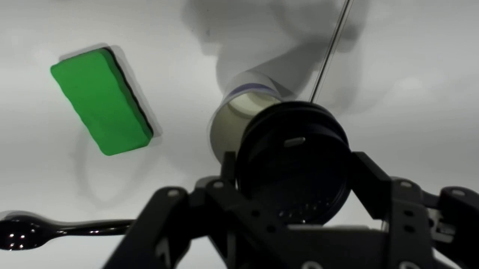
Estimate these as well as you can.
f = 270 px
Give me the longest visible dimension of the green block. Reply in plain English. Judging from the image, the green block is about 10.3 centimeters long.
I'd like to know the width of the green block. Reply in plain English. The real width of the green block is roughly 5.6 centimeters.
